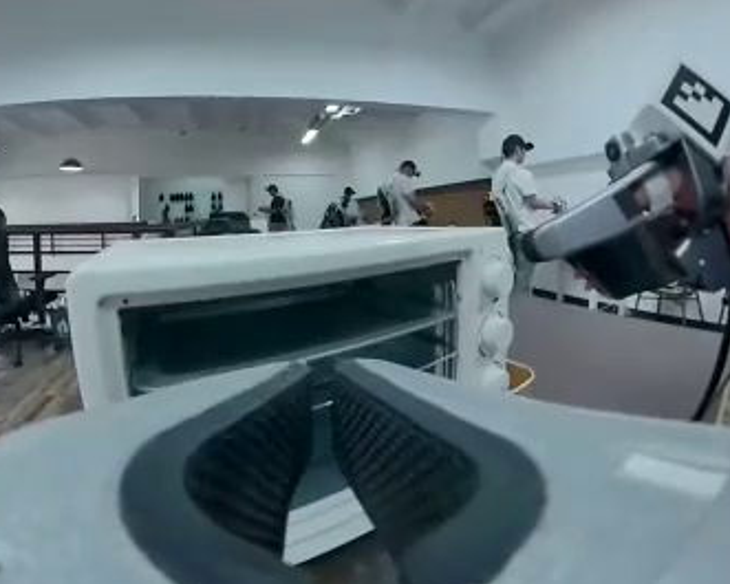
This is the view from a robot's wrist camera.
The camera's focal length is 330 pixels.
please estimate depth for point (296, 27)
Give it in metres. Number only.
2.43
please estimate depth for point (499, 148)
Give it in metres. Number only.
3.53
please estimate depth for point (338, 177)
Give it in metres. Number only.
4.69
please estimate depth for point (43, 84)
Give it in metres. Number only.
1.72
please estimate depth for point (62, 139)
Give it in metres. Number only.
3.64
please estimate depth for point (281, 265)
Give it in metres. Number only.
0.23
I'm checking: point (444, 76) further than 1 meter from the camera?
Yes.
